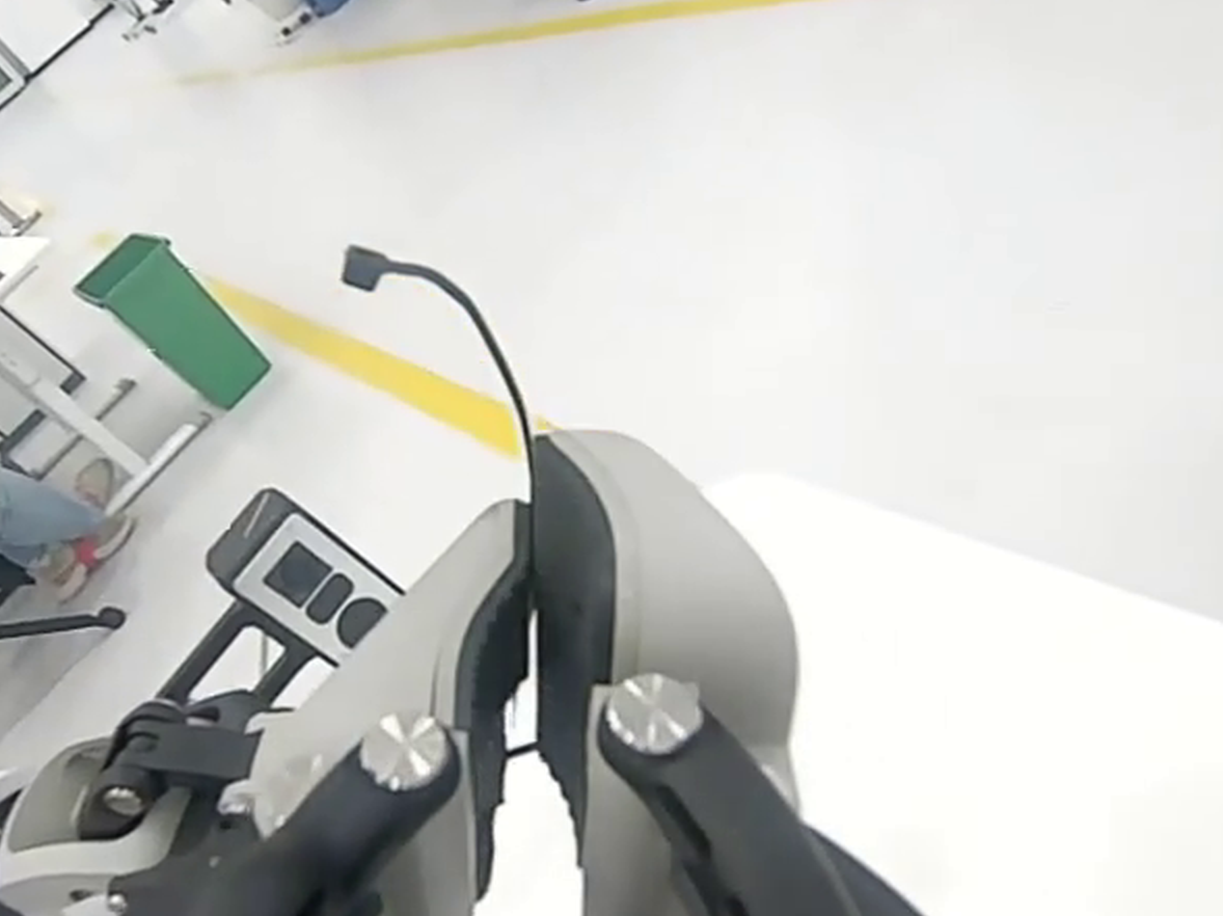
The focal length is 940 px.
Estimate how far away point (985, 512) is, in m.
1.223
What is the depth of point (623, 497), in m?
0.106
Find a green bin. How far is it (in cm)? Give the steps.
Pixel: (165, 308)
Opposite edges: (107, 256), (257, 381)
Span in the image = √((257 - 107)² + (381 - 256)²) = 195 px
Actual span ≈ 49.6 cm
Depth = focal length · actual span / span in the image = 940 · 49.6 / 195 = 239.1 cm
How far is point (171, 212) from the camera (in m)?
4.184
